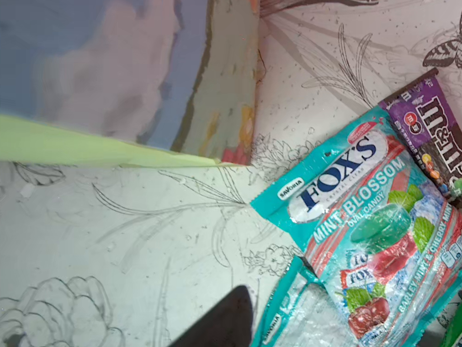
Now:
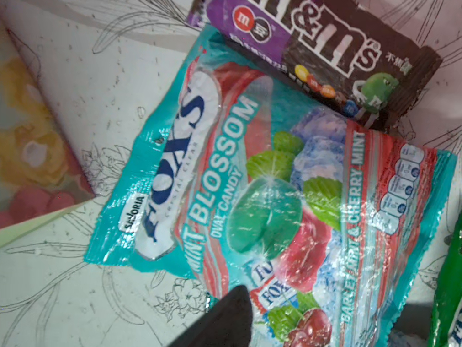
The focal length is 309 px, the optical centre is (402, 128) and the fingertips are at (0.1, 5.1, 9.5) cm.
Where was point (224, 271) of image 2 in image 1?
[332, 249]
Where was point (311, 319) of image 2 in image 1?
[376, 303]
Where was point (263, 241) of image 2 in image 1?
[370, 241]
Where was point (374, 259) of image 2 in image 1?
[432, 278]
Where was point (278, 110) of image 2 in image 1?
[413, 172]
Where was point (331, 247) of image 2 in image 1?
[410, 261]
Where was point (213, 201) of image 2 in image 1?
[361, 204]
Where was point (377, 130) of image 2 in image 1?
[455, 207]
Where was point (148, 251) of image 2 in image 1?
[297, 215]
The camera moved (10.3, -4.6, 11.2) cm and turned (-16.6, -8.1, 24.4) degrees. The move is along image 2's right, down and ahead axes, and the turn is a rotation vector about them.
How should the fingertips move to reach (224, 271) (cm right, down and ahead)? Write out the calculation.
Match in image 1: (332, 249)
Lens distortion: small
Corrected for the turn = (332, 249) rotated by (16.6, 8.1, -24.4) degrees = (412, 163)
Parallax in x = 412 - 224 = 188 px
Pixels from centre = 412 - 402 = 10 px
Depth = (focal length * move right - pixels from centre * move ahead) / parallax = (309 * 10.3 - 10 * 11.2) / 188 = (3182.7 - 112) / 188 = 3070.7 / 188 = 16.3 cm
Right of the camera ~ -9.4 cm
Down from the camera ~ 7.0 cm
From the fingertips = (right, down, depth) - fingertips = (-9.4, 7.0, 16.3) - (0.1, 5.1, 9.5) = (-9.5, 1.9, 6.8) cm
Between the fingers? no
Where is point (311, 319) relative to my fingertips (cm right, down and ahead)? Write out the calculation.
Match in image 1: (376, 303)
Lens distortion: small
Corrected for the turn = (376, 303) rotated by (16.6, 8.1, -24.4) degrees = (469, 189)
Parallax in x = 469 - 311 = 158 px
Pixels from centre = 469 - 402 = 67 px
Depth = (focal length * move right - pixels from centre * move ahead) / parallax = (309 * 10.3 - 67 * 11.2) / 158 = (3182.7 - 750.4) / 158 = 2432.3 / 158 = 15.4 cm
Right of the camera ~ -4.5 cm
Down from the camera ~ 8.9 cm
From the fingertips = (right, down, depth) - fingertips = (-4.5, 8.9, 15.4) - (0.1, 5.1, 9.5) = (-4.6, 3.8, 5.9) cm
Between the fingers? no
